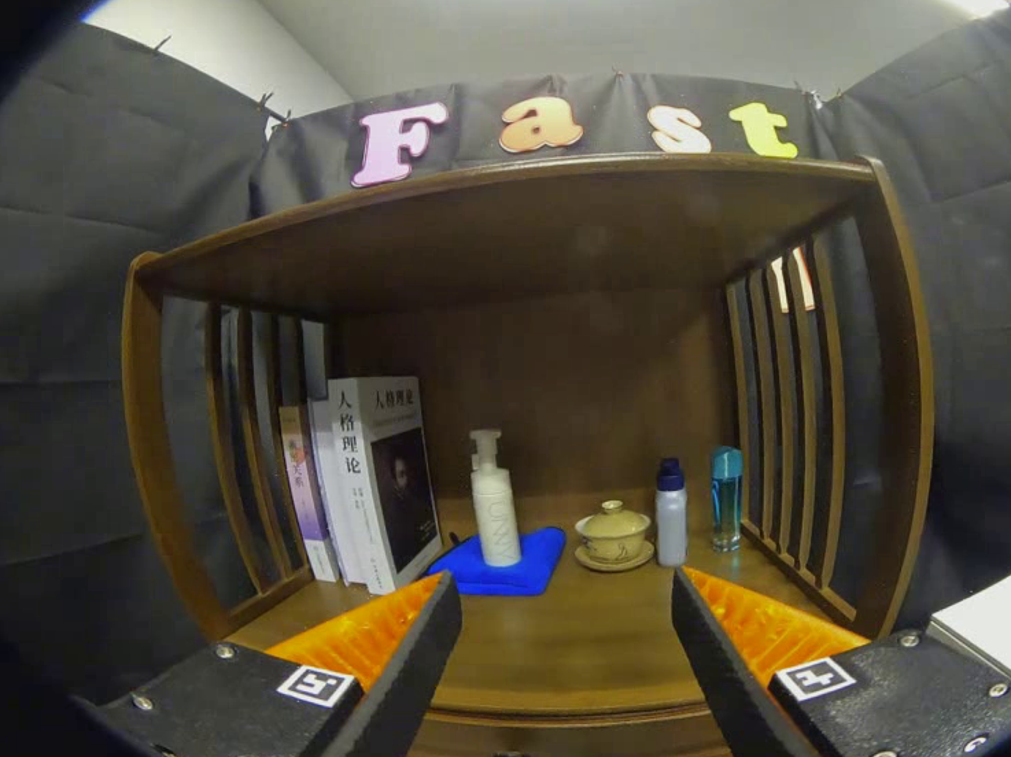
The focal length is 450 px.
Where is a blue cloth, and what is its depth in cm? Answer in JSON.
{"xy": [509, 580], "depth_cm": 41.6}
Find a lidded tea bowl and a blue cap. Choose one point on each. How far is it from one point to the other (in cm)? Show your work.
Lidded tea bowl: at (613, 535), depth ≈ 42.9 cm
Blue cap: at (671, 477), depth ≈ 43.8 cm
Difference in the image plane ≈ 8.8 cm
Depth difference = 43.8 - 42.9 = 0.9 cm
Total distance = √(difference in the image plane² + depth difference²) = √(8.8² + 0.9²) = 8.8 cm
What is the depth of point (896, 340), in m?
0.21
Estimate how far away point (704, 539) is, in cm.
49.9
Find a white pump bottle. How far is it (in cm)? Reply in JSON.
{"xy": [493, 506], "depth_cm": 45.7}
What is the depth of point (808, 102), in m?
1.07
